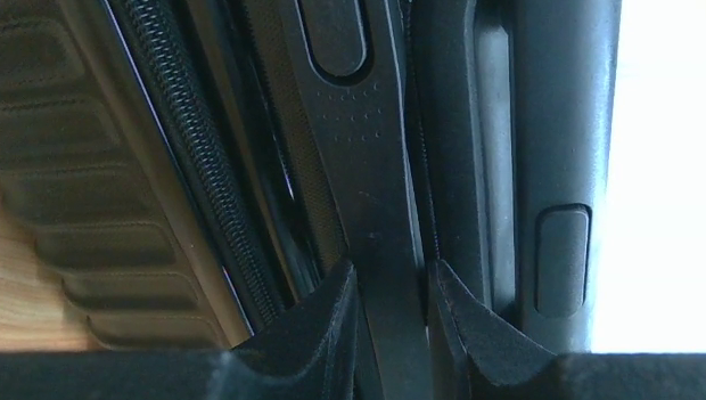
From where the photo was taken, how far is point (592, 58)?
10.7 centimetres

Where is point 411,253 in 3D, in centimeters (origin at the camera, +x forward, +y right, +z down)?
(13.3, 1.6, 1.5)

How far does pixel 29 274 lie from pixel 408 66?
0.17m

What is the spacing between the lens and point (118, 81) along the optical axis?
0.14 metres

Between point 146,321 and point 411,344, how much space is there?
11.4 centimetres

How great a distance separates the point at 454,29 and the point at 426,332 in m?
0.09

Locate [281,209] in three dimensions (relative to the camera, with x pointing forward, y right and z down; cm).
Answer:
(15.3, -2.1, 0.3)

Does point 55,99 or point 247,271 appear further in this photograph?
point 247,271

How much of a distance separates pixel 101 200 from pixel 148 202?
16 millimetres

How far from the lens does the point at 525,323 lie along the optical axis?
154 mm

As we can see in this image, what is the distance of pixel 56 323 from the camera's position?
20.4 centimetres

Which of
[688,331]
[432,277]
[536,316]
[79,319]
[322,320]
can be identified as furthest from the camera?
[688,331]

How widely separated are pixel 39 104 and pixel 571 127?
144 mm

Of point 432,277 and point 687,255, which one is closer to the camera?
point 432,277

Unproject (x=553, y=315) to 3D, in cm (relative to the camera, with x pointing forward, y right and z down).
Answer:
(15.1, 6.4, 3.7)

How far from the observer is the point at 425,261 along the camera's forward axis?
0.455 ft

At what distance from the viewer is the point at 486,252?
0.14 metres

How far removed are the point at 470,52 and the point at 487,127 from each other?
20 mm

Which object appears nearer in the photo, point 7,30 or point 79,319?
point 7,30

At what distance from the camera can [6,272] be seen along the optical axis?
0.19 metres

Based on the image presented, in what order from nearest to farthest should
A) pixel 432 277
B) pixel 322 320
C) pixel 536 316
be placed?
pixel 322 320
pixel 432 277
pixel 536 316

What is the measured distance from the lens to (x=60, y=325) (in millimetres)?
206

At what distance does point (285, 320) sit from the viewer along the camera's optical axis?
0.313 feet
